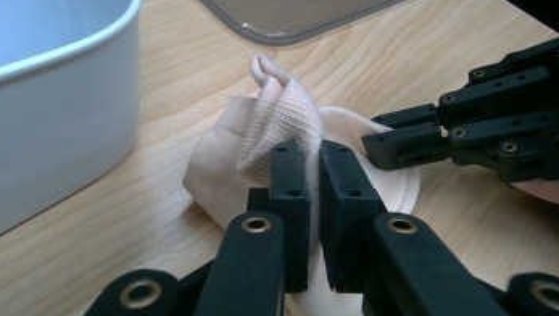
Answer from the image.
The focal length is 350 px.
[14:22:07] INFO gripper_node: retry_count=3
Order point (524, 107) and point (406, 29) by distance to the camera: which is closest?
Point (524, 107).

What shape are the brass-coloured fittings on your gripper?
Round, like rings

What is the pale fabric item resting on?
A wood-grain surface

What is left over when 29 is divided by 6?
Dividing 29 by 6 leaves a remainder of 5.

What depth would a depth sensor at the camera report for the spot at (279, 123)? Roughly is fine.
Approximately 11 centimeters.

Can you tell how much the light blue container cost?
No, I can't tell its price from a photo.

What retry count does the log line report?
3

